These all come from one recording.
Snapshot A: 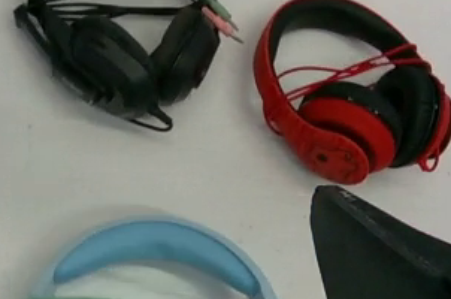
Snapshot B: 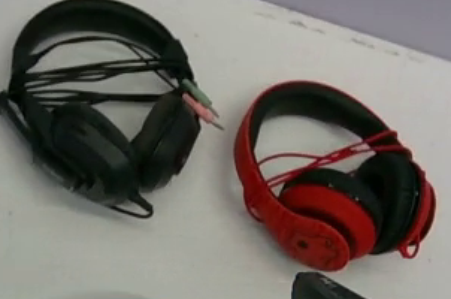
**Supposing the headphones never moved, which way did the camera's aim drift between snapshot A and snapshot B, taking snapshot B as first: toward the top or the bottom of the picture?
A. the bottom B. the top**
A

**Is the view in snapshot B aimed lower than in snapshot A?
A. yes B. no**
B

